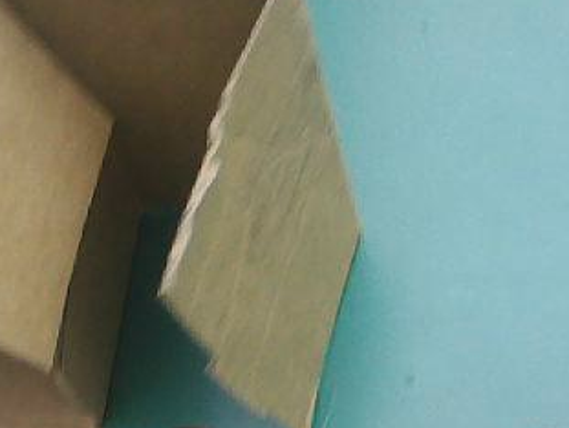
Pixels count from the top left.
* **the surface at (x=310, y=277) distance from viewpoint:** 32.5 centimeters
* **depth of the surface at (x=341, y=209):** 34.9 centimeters
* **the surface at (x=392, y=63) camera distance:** 43.9 centimeters
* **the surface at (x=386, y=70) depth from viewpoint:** 43.8 centimeters
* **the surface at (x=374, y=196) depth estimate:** 41.4 centimeters
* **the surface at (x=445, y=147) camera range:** 41.8 centimeters
